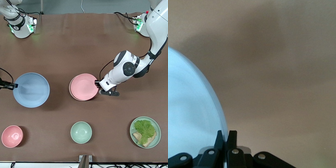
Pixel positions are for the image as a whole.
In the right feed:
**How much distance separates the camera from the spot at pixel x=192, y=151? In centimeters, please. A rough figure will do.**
20 cm

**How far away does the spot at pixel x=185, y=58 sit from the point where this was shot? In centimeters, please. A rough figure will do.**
14 cm

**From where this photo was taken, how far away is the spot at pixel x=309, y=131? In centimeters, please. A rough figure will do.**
46 cm

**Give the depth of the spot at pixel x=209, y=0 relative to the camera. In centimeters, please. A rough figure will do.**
33 cm

